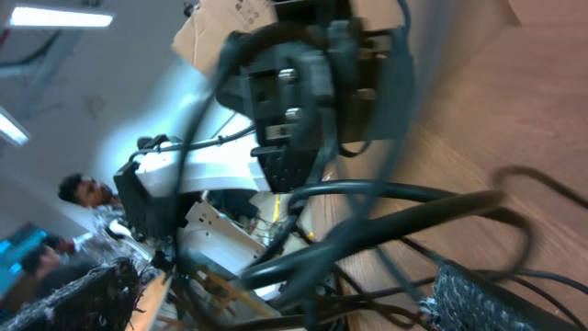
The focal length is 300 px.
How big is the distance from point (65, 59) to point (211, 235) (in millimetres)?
4181

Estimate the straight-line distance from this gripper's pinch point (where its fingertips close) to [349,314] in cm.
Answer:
54.3

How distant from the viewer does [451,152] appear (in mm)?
670

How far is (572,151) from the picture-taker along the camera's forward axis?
1.521 feet

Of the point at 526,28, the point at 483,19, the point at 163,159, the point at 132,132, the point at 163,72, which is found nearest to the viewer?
the point at 163,159

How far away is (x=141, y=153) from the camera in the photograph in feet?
1.324

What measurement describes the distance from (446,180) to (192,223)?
1.662 feet

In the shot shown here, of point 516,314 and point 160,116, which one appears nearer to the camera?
point 516,314

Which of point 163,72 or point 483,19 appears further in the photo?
point 163,72

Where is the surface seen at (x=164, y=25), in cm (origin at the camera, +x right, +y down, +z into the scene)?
(-145.3, -159.3, 340.5)

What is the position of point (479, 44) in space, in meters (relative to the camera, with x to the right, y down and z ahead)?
(0.567, -0.361, 0.895)

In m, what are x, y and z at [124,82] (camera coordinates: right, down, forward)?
(-2.023, -0.992, 3.593)

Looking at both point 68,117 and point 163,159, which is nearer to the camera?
point 163,159

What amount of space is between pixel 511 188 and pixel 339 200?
0.456 metres

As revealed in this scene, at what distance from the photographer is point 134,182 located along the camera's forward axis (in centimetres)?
37.6

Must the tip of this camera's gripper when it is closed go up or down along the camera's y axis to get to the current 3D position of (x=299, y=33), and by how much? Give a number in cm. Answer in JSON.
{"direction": "up", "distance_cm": 10.6}

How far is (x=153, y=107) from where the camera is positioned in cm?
369.6

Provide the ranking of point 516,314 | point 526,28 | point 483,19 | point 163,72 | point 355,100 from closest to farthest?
point 516,314
point 355,100
point 526,28
point 483,19
point 163,72

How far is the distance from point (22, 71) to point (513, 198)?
455.5 cm

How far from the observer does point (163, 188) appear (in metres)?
0.379

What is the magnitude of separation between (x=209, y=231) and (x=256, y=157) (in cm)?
20.2

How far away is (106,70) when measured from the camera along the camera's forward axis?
3548 millimetres

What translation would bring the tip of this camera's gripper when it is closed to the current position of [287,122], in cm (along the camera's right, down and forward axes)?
(-0.3, -6.1, 9.3)

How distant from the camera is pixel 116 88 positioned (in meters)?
3.615

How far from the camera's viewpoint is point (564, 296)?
0.349 meters

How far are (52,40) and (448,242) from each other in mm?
4349

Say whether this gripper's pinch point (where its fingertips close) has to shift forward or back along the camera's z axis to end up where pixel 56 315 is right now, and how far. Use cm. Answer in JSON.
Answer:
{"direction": "back", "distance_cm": 3.4}
